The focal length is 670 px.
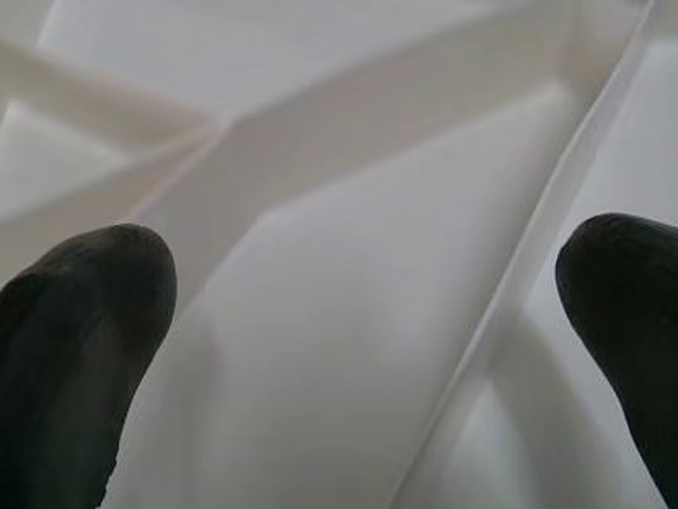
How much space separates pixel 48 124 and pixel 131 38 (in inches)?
1.75

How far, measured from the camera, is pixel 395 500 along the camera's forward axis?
0.372 ft

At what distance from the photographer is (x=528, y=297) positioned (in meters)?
0.134

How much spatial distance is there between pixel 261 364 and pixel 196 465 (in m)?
0.023

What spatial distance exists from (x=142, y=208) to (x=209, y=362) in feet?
0.136

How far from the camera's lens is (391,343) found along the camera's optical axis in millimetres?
134

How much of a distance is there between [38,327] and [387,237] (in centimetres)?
9.5

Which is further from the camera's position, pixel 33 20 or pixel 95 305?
pixel 33 20

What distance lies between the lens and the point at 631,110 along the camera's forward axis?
16.3 cm

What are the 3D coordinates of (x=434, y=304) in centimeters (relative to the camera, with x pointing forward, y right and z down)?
(13.8, 1.9, 1.0)

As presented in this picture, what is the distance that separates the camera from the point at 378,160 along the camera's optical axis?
16.5 cm

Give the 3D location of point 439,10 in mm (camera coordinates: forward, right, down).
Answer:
(201, 31, -75)

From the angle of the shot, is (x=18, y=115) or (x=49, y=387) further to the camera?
(x=18, y=115)

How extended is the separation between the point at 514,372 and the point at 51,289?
0.282ft

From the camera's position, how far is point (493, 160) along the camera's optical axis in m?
0.163

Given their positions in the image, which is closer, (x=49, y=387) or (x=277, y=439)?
(x=49, y=387)

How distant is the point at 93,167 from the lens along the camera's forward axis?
0.171 meters

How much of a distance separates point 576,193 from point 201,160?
3.46 inches

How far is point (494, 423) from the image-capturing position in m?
0.121

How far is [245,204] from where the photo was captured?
0.157 metres

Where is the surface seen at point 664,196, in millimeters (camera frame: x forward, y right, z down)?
(146, 71, -13)

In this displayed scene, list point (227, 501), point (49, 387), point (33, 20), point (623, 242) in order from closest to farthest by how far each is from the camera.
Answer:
1. point (49, 387)
2. point (623, 242)
3. point (227, 501)
4. point (33, 20)

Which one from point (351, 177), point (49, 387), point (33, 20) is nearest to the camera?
point (49, 387)
